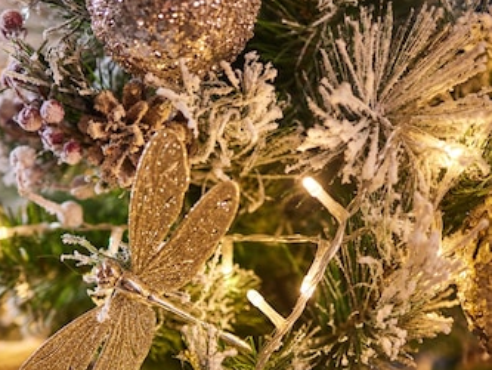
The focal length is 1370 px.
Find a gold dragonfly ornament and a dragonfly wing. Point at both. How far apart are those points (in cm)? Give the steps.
Gold dragonfly ornament: pixel (133, 284), depth ≈ 63.1 cm
Dragonfly wing: pixel (157, 194), depth ≈ 62.3 cm
Difference across the image ≈ 4.3 cm
Depth difference = 63.1 - 62.3 = 0.8 cm
Distance = √(difference across the image² + depth difference²) = √(4.3² + 0.8²) = 4.4 cm
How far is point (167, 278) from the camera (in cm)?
63.3
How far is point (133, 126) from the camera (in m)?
0.642
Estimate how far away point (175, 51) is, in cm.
61.4
